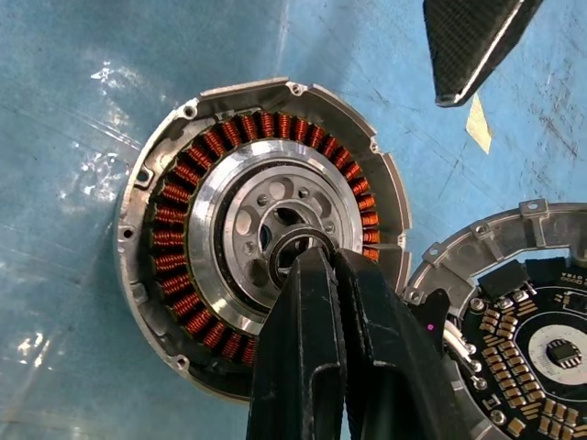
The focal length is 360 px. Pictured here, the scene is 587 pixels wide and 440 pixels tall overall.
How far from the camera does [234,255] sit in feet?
0.31

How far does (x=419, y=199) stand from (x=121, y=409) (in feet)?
0.48

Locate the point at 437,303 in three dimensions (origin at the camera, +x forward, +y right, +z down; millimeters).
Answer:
(107, 45, 25)

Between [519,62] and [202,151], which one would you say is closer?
[202,151]

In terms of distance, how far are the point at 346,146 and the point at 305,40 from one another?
0.191 feet

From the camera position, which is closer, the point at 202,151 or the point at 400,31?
the point at 202,151

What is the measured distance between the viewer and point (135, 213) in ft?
0.28

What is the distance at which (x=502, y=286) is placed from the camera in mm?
103

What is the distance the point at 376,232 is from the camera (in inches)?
4.75

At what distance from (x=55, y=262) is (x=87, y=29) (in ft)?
0.23

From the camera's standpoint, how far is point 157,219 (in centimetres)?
8.8

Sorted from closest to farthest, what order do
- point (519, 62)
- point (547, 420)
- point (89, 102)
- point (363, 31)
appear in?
point (547, 420) → point (89, 102) → point (363, 31) → point (519, 62)

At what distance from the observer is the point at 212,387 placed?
8.7 centimetres

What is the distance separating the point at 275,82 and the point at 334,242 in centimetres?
4.8

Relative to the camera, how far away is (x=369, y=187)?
0.12 metres

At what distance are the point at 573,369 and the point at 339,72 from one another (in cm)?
12.8

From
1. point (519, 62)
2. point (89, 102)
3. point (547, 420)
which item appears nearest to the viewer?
point (547, 420)

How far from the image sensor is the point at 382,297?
0.07 m

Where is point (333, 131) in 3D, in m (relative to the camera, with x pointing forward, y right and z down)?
(0.114, 0.014, -0.028)

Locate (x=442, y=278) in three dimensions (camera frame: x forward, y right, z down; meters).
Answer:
(0.111, 0.048, 0.018)

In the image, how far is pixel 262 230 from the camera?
10.2 centimetres

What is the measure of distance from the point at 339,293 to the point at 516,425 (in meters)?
0.06

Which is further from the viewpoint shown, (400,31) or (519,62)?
(519,62)
